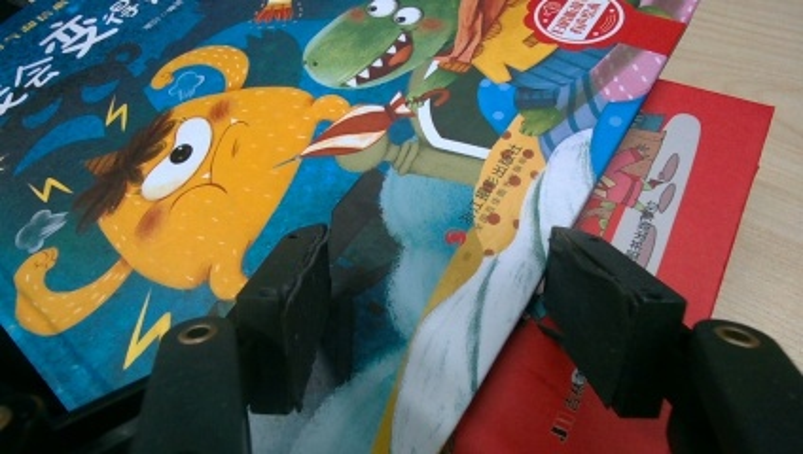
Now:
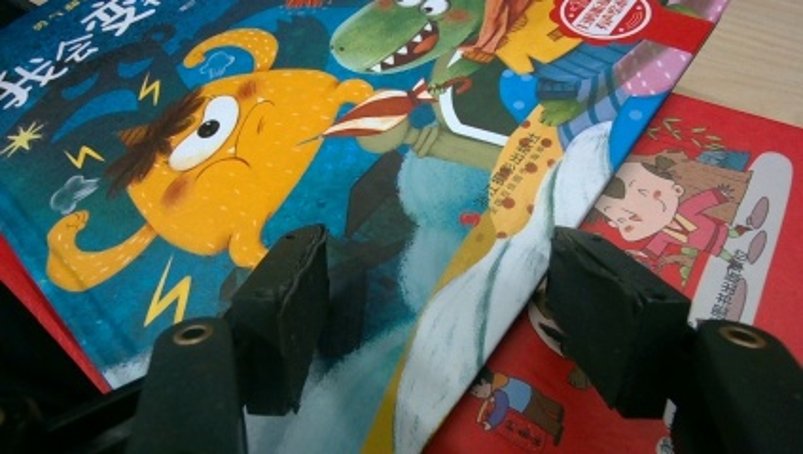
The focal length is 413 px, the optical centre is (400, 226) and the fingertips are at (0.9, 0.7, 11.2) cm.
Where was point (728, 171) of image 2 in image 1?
[644, 132]
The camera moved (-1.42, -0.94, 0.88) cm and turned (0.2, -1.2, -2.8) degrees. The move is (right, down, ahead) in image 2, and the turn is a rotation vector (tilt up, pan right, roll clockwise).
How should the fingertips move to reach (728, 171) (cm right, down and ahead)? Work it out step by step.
Match in image 1: (644, 132)
Lens distortion: small
Without the rotation = (644, 132) rotated by (-0.2, 1.2, 2.8) degrees = (660, 145)
Shift in x = 660 - 728 = -68 px
Pixels from centre = 660 - 400 = 260 px
Depth = (focal length * move right - pixels from centre * move ahead) / shift = (413 * (-1.42) - 260 * 0.88) / (-68) = (-586.46 - 228.8) / (-68) = -815.26 / (-68) = 12.0 cm
Right of the camera = (x - centre x) * depth / focal length = (728 - 400) * 12.0 / 413 = 9.5 cm
Down from the camera = (y - centre y) * depth / focal length = (171 - 226) * 12.0 / 413 = -1.6 cm
Offset = (right, down, depth) - fingertips = (9.5, -1.6, 12.0) - (0.9, 0.7, 11.2) = (8.6, -2.3, 0.8) cm
Would the fingertips close on that exact spot? no
